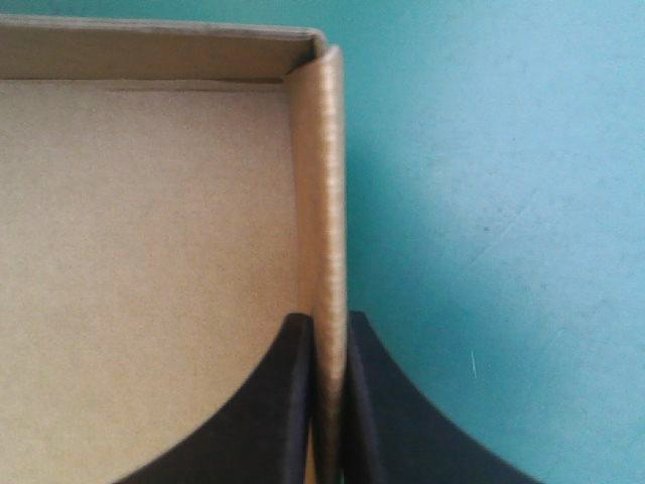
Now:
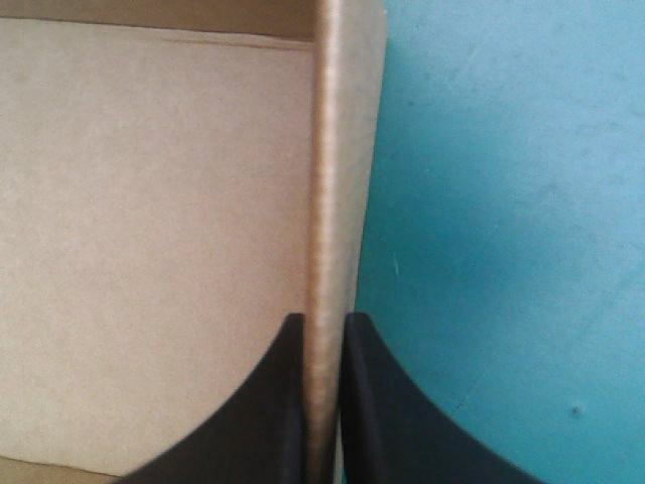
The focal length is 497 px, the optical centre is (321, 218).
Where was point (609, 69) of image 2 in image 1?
[616, 187]
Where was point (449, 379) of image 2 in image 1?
[500, 451]
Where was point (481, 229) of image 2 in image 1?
[522, 311]
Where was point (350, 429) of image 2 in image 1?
on the gripper
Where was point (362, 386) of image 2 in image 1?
on the gripper
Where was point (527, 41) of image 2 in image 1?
[551, 165]
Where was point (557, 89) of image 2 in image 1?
[577, 201]
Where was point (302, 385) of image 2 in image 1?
on the gripper
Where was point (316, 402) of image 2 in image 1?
moved
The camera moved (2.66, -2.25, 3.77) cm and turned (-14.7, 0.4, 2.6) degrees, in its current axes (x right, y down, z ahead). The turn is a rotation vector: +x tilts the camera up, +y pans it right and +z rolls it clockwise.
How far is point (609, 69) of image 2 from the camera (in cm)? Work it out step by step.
Same point in image 1: (616, 187)
Lens distortion: small
With the camera's turn undone = (616, 187) rotated by (14.7, -0.4, -2.6) degrees = (622, 40)
Shift in y = 40 - 69 = -29 px
Pixels from centre = 40 - 218 = -178 px
Depth = (focal length * move down - pixels from centre * move ahead) / shift = (497 * (-2.25) - (-178) * 3.77) / (-29) = (-1118.25 - (-671.06)) / (-29) = -447.19 / (-29) = 15.4 cm
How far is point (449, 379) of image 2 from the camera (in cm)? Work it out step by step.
Same point in image 1: (500, 451)
Lens distortion: small
With the camera's turn undone = (500, 451) rotated by (14.7, -0.4, -2.6) degrees = (489, 302)
Shift in y = 302 - 379 = -77 px
Pixels from centre = 302 - 218 = 84 px
Depth = (focal length * move down - pixels from centre * move ahead) / shift = (497 * (-2.25) - 84 * 3.77) / (-77) = (-1118.25 - 316.68) / (-77) = -1434.93 / (-77) = 18.6 cm
